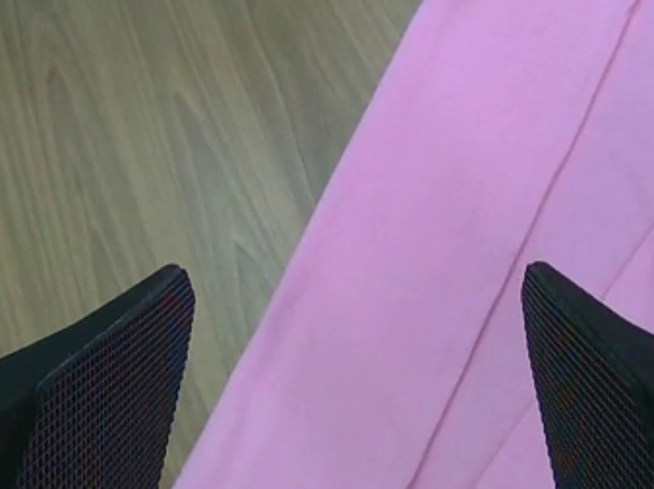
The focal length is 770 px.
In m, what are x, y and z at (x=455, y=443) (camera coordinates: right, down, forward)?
(0.056, 0.086, 0.335)

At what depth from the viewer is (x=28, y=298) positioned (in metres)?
0.428

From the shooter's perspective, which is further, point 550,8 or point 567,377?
point 550,8

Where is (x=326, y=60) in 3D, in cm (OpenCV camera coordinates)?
(0.0, -9.7, 39.8)

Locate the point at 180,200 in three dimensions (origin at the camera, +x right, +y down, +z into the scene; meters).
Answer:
(-0.076, -0.024, 0.409)

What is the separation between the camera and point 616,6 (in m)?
0.351

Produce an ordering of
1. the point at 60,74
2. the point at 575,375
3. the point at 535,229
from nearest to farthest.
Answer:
the point at 575,375 < the point at 535,229 < the point at 60,74

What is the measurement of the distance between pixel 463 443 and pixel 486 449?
1.0 cm

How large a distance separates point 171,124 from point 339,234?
0.394ft

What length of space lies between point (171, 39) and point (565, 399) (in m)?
0.369

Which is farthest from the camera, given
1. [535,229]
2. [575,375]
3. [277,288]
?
[277,288]

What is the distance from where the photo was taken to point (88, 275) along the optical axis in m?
0.418

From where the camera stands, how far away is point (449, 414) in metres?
0.339

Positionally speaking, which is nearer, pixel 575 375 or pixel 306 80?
pixel 575 375

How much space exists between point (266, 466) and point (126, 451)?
9.93 inches

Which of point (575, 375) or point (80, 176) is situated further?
point (80, 176)

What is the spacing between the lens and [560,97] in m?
0.352

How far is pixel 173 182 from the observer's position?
0.413 m

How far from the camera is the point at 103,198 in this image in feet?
1.398

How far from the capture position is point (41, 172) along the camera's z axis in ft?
1.457

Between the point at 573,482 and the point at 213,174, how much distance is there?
31.4 cm

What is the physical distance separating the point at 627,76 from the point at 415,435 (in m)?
0.191

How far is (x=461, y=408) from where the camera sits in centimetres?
33.7
